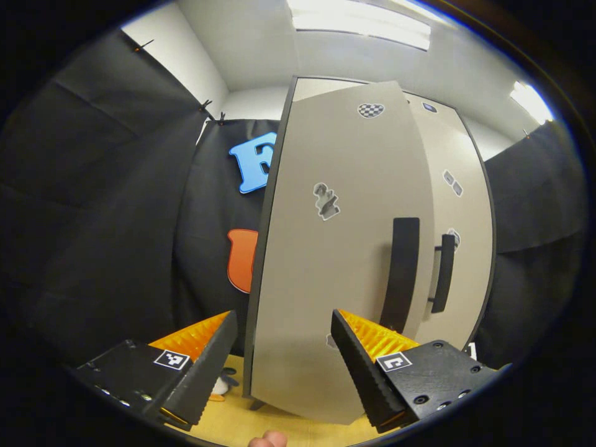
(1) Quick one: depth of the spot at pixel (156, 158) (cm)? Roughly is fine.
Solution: 58 cm.
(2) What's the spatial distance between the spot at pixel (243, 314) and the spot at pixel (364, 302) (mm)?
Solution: 642 mm.
